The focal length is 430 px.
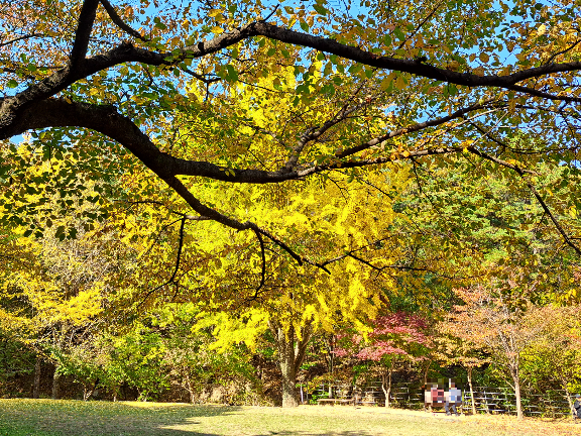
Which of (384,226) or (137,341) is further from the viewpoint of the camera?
(137,341)

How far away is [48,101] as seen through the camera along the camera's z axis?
3384 millimetres

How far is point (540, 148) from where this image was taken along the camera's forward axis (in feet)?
22.8

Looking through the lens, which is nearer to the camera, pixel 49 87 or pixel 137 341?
pixel 49 87

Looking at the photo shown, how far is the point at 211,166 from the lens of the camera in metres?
4.38

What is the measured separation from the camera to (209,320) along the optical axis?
12.0 m

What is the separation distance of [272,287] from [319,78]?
403 cm

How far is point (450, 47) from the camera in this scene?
3134 mm

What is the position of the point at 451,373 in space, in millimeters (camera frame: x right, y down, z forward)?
(9669, 9369, 26164)

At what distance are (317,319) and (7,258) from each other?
25.0 ft

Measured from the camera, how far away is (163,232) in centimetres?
735

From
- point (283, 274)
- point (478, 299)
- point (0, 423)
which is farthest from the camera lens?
point (478, 299)

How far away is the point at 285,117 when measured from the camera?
332 inches

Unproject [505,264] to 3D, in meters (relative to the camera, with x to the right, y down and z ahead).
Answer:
(3.12, 0.68, 6.32)

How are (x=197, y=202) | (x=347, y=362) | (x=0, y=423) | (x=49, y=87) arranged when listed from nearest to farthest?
(x=49, y=87) → (x=197, y=202) → (x=0, y=423) → (x=347, y=362)

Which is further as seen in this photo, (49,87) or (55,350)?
(55,350)

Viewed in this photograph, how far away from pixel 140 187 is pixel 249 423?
22.5 feet

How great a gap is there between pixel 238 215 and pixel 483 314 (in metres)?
12.0

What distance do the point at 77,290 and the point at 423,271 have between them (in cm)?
1349

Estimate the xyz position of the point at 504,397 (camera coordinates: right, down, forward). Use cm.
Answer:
(1079, 901, 2192)

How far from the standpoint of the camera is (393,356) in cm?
1904

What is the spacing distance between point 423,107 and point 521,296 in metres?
3.75

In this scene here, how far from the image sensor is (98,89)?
4862 mm
